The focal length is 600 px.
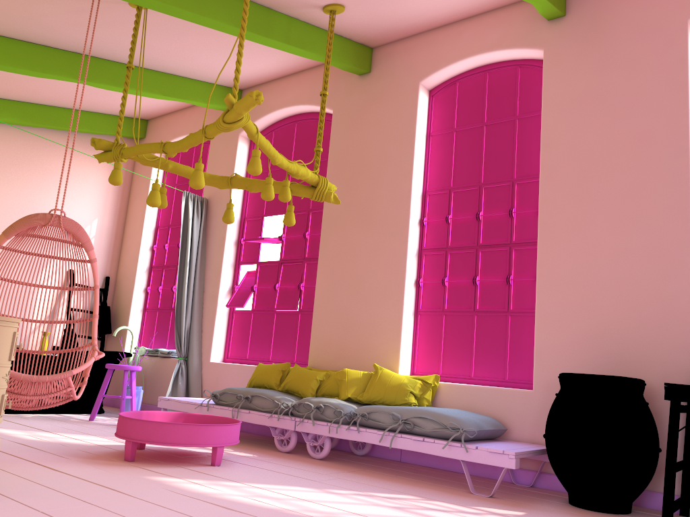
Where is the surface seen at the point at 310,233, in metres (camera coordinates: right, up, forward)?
(-0.39, 0.35, 6.68)

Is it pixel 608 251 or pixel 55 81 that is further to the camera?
pixel 55 81

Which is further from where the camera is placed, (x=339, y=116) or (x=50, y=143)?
(x=50, y=143)

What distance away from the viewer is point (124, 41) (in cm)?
566

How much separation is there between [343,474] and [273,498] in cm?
108

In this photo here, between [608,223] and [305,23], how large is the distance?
3.19 meters

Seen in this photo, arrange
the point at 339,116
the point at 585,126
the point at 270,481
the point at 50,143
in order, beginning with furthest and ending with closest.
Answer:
the point at 50,143, the point at 339,116, the point at 585,126, the point at 270,481

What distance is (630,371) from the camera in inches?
167

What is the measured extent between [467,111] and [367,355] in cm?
253

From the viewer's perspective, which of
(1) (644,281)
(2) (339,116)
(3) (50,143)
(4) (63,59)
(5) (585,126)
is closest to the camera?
(1) (644,281)

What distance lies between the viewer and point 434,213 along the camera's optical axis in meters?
5.73

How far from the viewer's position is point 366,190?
19.8 feet

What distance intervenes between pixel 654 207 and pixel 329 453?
332cm

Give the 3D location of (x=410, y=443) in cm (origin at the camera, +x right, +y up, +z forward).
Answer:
(46, -128, 427)

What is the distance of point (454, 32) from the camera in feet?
18.9

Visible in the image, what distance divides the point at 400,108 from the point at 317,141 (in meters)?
1.35

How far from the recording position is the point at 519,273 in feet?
16.7

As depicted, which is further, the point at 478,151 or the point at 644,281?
the point at 478,151

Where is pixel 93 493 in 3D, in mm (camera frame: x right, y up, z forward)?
(-1269, -1153, 3013)

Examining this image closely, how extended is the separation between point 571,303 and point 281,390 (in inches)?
105

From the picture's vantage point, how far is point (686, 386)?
3.42 meters

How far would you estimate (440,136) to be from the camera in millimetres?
5877

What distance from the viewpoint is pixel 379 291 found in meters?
5.69
